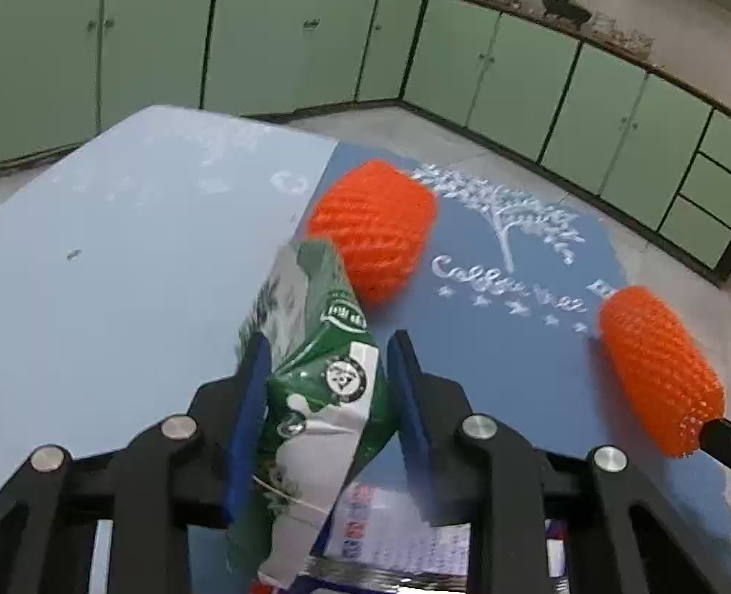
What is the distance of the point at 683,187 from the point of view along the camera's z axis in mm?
1679

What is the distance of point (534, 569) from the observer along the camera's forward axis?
0.049 m

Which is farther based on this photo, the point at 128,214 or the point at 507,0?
the point at 507,0

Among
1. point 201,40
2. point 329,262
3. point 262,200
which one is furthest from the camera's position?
point 201,40

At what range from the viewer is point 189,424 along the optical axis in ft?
0.246

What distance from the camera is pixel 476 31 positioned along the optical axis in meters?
2.026

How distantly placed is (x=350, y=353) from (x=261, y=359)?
0.071ft

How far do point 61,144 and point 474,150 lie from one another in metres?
1.947

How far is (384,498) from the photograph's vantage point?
15.4 cm

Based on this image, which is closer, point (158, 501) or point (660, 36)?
point (158, 501)

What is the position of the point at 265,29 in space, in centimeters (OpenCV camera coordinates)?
(-39.0, -106.6, 151.2)

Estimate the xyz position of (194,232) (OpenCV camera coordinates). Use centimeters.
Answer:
(-11.7, -4.3, 28.6)

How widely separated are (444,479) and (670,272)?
2129 mm

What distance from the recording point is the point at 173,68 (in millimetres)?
1332

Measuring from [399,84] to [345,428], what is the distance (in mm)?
2670

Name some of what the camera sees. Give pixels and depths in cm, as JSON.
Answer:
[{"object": "green packet", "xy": [326, 379], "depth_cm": 10.1}, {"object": "table", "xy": [2, 342], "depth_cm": 17.4}]

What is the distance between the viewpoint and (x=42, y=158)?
3.748 ft

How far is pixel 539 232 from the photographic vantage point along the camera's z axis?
0.412 meters
